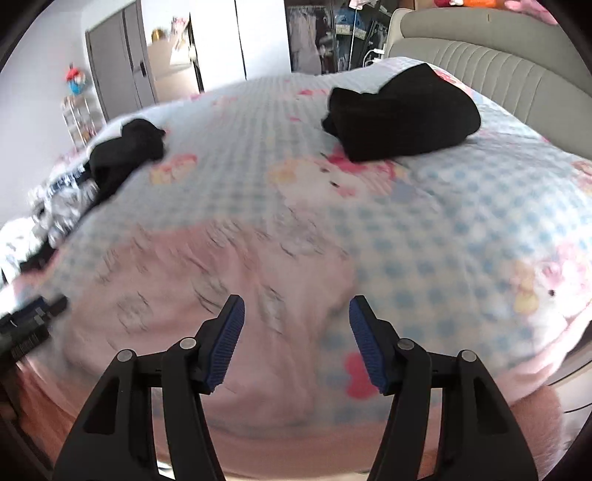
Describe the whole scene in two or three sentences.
A gripper with dark fingers is held over a bed in a bedroom. The bed has a blue and white checked cover with cartoon characters, and a pale pink piece of clothing is spread out near the gripper with black cloth items farther back. Behind the bed are a padded headboard, grey doors and an open space with hanging clothes.

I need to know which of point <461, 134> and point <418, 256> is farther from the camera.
point <461, 134>

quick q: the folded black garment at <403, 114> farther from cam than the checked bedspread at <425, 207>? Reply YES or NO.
YES

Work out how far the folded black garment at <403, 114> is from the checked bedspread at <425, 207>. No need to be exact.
about 0.19 metres

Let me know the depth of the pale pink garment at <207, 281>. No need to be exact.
about 0.20 metres

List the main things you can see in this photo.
I can see a bed with a checked cover, a pale pink garment, black cloth items, a padded headboard, cabinet doors, hanging clothes and a gripper.

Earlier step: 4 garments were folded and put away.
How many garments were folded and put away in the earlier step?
In the earlier step, 4 garments were folded and put away.

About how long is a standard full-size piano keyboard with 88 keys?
A standard 88-key piano keyboard is about 1.2 metres long.

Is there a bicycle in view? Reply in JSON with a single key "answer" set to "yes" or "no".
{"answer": "no"}

